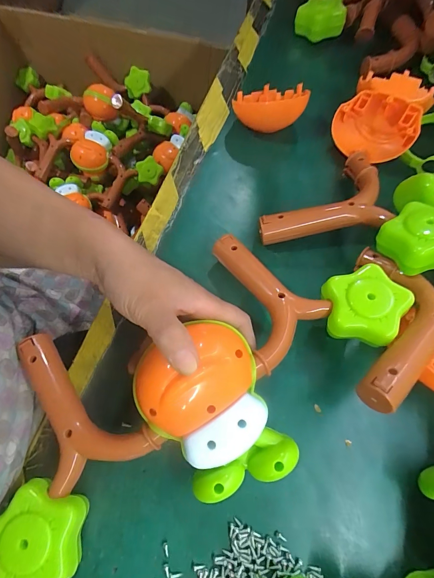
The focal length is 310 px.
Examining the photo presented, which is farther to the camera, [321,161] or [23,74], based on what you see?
[23,74]

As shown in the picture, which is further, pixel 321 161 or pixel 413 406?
pixel 321 161

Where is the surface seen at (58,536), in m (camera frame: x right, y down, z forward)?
(-0.109, 0.170, 0.198)

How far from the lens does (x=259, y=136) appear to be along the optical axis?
16.25 inches

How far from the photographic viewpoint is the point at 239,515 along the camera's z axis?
0.24 m

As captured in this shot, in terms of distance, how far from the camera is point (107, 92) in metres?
0.87

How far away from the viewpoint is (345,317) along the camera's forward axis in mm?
254

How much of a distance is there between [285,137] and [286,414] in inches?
13.10

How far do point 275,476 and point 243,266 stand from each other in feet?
0.57

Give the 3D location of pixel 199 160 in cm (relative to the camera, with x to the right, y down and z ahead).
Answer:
(-2.2, -15.8, 39.6)

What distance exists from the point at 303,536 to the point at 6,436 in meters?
0.24

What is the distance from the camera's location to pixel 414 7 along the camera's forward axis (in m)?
0.44

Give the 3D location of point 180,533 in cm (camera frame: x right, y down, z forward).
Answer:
(-2.9, 19.5, 23.4)

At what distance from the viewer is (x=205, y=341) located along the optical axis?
22.6 cm

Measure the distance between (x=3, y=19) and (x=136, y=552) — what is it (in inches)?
49.03

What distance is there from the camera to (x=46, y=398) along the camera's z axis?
0.24 meters

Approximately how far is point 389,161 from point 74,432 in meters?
0.42

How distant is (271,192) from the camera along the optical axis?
0.38 metres

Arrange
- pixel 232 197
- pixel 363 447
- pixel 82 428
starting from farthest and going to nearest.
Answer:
pixel 232 197 → pixel 363 447 → pixel 82 428

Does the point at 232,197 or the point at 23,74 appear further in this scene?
the point at 23,74

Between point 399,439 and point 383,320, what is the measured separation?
0.12m

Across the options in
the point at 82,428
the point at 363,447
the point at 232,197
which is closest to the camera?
the point at 82,428

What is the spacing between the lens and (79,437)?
22.7cm
